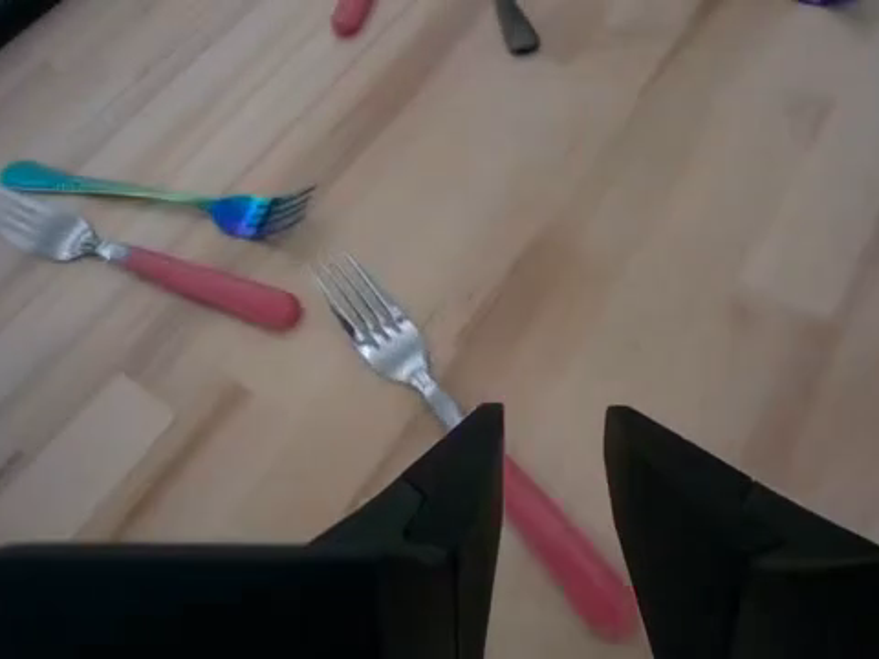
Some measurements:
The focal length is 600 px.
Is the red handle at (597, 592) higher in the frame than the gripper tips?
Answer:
No.
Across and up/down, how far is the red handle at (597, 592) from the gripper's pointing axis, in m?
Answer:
Right: 0.022 metres, then down: 0.108 metres.
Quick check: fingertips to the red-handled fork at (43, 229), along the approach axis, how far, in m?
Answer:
0.220 metres.
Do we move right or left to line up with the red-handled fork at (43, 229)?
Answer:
Left.
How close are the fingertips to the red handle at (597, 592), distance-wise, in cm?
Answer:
13.3 centimetres.
